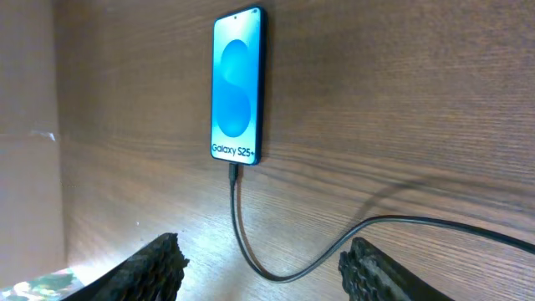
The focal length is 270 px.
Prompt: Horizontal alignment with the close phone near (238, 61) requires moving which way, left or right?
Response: left

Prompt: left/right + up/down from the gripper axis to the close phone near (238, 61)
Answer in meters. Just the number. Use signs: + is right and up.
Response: [-0.029, 0.037]

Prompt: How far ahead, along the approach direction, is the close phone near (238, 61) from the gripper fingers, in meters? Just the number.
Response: 0.224

